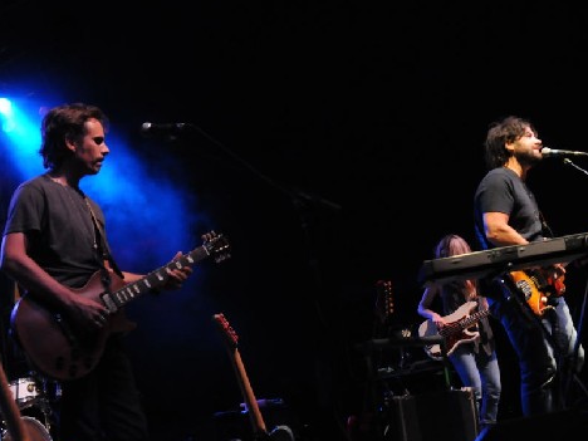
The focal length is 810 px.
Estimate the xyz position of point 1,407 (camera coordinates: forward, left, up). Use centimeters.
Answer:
(348, 125, -80)

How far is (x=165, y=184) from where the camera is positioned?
976cm

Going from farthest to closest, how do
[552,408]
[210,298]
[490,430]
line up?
[210,298] → [552,408] → [490,430]

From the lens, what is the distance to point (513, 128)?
195 inches

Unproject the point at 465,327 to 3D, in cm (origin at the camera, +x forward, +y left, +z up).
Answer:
(675, -143, -89)

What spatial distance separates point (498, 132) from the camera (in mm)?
5007

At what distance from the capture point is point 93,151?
3950mm

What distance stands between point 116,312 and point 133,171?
21.1 ft

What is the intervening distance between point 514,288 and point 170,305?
21.1ft

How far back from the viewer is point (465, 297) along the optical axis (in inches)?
281

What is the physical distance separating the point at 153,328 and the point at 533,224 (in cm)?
616

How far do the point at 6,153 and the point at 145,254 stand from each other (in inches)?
79.9

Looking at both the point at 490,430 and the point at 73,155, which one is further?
the point at 73,155

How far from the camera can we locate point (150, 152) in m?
9.80

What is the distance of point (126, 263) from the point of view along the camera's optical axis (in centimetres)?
989

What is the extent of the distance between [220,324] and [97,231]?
3013mm

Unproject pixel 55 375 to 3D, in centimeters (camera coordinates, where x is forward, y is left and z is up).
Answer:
(336, 98, -64)

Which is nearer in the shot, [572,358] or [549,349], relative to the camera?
[572,358]

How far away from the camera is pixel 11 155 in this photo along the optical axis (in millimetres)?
9845

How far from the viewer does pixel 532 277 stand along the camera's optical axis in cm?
441

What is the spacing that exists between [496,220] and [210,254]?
1.58m

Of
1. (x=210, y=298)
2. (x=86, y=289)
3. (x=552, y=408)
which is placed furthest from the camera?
(x=210, y=298)
